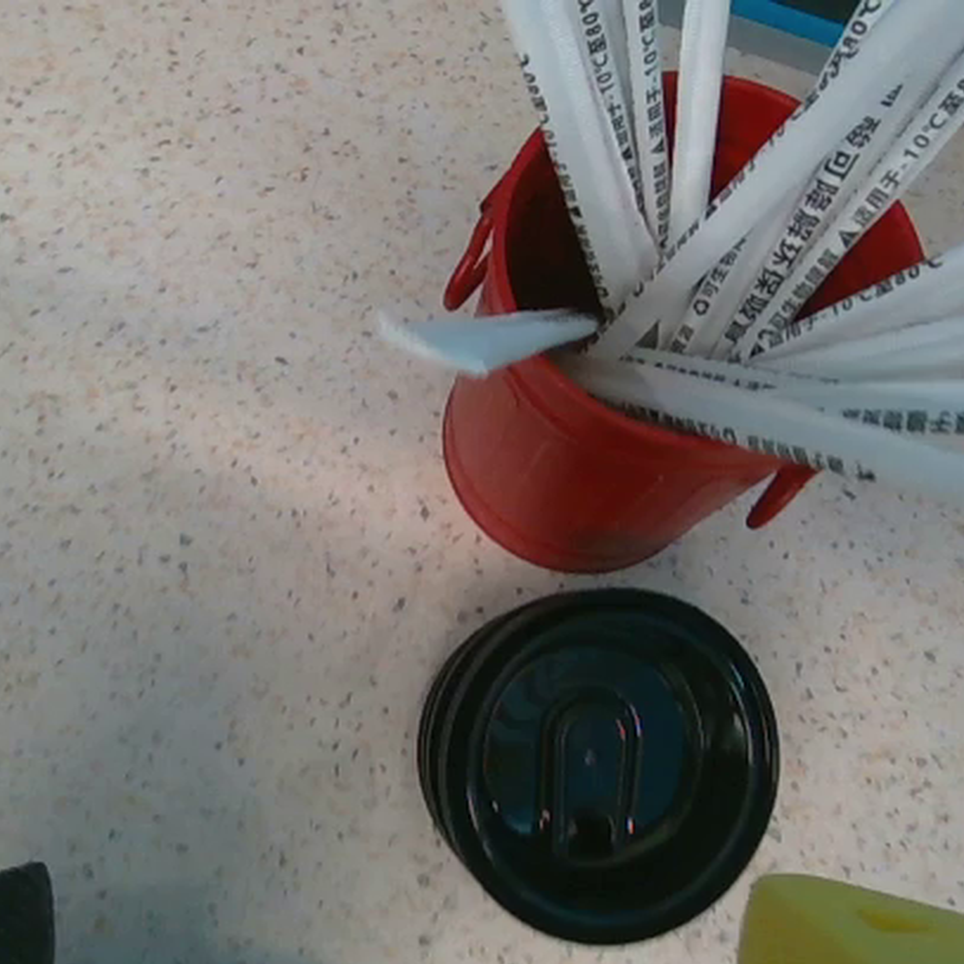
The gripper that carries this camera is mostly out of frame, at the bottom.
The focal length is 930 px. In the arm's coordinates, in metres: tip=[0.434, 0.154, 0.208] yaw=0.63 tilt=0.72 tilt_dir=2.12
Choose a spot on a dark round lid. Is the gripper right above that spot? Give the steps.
Dark round lid: at (598, 747)
Spot straight below the gripper: (341, 855)
Gap right in the image: about 0.064 m
Gap up in the image: about 0.028 m
Image right, in the arm's axes = (cos(yaw), sin(yaw)) = (cos(0.63), sin(0.63)) = (0.808, 0.589)
Image up, in the arm's axes = (-sin(yaw), cos(yaw)) = (-0.589, 0.808)
Move = gap right * image right + gap up * image up = 0.064 * (0.808, 0.589) + 0.028 * (-0.589, 0.808) = (0.035, 0.060) m
New position = tip + move = (0.434, 0.154) + (0.035, 0.060) = (0.469, 0.214) m
Distance to move = sqrt(0.035^2 + 0.060^2) = 0.069 m
Lined up (within 0.02 m)? 0.069 >= 0.02, so no
